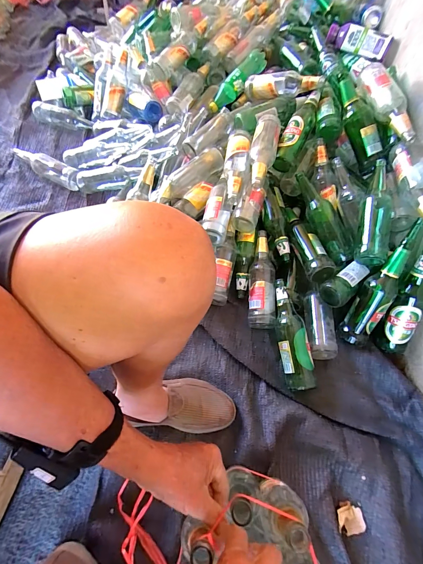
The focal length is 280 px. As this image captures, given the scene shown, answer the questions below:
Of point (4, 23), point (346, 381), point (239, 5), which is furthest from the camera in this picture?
point (4, 23)

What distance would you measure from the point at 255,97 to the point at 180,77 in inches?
11.13

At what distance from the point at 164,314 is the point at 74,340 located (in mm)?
87

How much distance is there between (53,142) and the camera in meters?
1.043

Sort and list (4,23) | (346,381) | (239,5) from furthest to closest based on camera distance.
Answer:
(4,23), (239,5), (346,381)

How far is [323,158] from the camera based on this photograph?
77.6 centimetres

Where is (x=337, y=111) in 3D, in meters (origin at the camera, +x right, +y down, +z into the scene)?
(0.343, -0.462, 0.764)

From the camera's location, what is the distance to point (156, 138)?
870 mm

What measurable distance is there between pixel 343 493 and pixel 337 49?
1182 mm

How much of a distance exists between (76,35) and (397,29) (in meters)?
1.265

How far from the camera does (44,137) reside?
41.76 inches

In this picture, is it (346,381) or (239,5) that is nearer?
(346,381)

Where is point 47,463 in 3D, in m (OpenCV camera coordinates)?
(-0.166, 0.184, 0.285)

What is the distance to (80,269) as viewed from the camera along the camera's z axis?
0.220m

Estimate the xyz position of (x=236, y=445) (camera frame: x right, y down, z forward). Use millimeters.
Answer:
(53, 344, 592)

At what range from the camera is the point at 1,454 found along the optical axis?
556mm

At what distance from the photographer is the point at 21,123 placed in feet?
3.454

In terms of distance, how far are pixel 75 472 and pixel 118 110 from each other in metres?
1.073

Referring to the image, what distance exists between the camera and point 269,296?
0.743 m

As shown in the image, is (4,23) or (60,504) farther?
(4,23)

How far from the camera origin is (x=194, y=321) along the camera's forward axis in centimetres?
30.0

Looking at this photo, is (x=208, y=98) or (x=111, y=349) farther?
(x=208, y=98)

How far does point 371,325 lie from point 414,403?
7.40 inches
